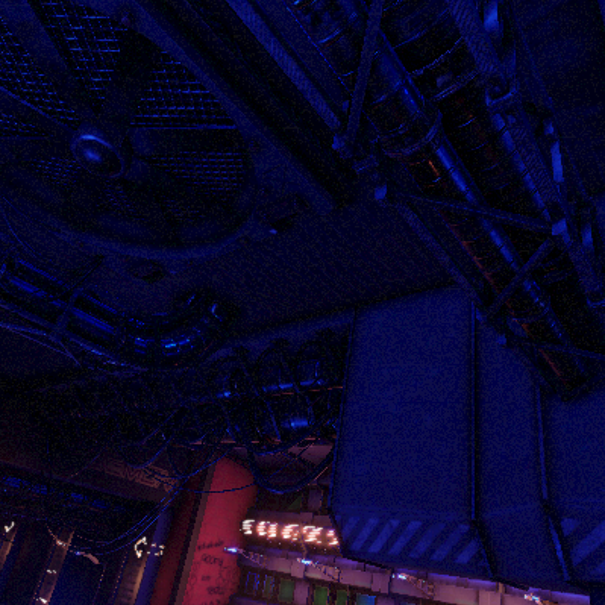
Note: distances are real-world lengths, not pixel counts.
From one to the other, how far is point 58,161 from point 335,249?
5.12m

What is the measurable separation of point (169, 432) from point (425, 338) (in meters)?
11.3

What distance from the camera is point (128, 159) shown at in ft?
22.8

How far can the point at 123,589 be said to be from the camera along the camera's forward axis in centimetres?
2615

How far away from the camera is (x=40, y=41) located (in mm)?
5809

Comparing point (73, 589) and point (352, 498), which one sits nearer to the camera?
point (352, 498)

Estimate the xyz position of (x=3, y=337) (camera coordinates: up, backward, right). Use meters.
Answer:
(-1.30, -17.46, -10.86)

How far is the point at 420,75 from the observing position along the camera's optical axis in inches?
131

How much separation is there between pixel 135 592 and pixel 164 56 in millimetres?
27489

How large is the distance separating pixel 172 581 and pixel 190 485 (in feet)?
16.2

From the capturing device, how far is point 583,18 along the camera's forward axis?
547 centimetres

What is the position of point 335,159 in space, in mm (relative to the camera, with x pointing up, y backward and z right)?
(2060, -7144, 480)

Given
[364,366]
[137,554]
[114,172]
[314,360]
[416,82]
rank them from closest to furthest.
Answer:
1. [416,82]
2. [114,172]
3. [364,366]
4. [314,360]
5. [137,554]

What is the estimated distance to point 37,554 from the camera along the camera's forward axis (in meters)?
34.4

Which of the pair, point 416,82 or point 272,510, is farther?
point 272,510

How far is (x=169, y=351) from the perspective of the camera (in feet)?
35.3

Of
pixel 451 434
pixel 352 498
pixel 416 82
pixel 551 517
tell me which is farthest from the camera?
pixel 352 498

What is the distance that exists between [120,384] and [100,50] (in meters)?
15.2

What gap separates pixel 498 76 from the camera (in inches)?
112

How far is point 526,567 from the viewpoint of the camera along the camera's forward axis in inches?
265

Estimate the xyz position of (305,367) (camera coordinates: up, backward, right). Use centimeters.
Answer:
(-180, -1314, 7)

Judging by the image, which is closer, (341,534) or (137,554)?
(341,534)

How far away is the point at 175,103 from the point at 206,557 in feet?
85.9
